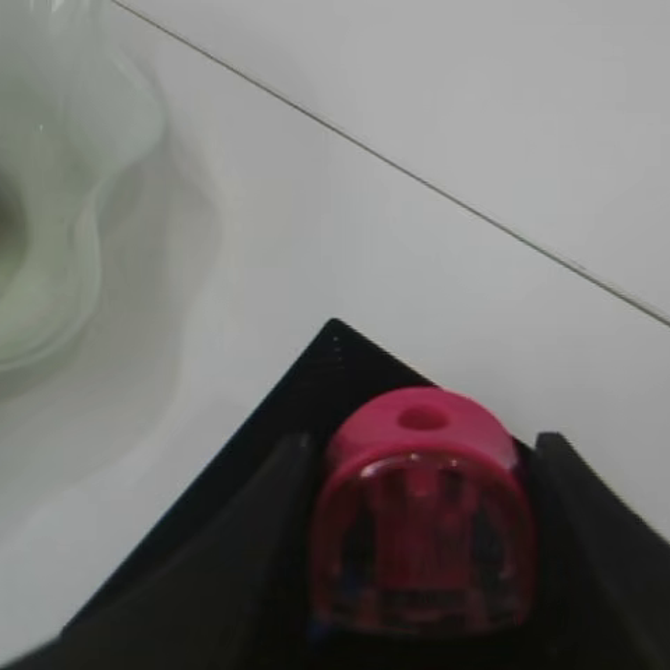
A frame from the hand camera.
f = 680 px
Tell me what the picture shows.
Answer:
A pink pencil sharpener with a see-through body sits between dark gripper fingers over a black flat object on a white surface, with part of a wavy-edged translucent dish at the left.
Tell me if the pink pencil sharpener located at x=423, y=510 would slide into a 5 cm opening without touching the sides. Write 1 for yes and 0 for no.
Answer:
1
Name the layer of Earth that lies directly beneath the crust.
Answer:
The mantle
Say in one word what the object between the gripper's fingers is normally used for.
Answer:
Sharpening
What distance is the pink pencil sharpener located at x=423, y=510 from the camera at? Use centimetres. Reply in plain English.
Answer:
The camera is 9.9 cm from the pink pencil sharpener located at x=423, y=510.
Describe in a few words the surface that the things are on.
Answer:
A plain white surface with a thin seam
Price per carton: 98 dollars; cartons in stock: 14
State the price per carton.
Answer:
The price per carton is 98 dollars.
